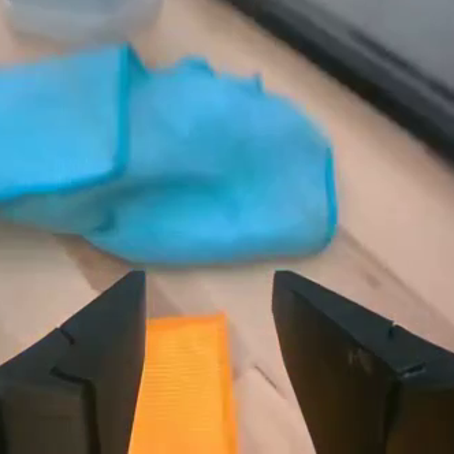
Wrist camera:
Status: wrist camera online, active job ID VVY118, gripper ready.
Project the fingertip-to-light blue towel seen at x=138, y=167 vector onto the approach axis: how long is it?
11.4 centimeters in the pointing direction.
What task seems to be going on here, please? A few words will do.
Handling cloths on a wooden surface
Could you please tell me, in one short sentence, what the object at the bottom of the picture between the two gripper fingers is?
It is a flat, bright orange item with a fine ribbed texture.
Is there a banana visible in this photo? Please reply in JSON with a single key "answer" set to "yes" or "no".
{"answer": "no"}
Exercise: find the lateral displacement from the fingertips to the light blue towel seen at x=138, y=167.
Approximately 2.5 centimeters to the left.
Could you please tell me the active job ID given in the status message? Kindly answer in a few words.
VVY118
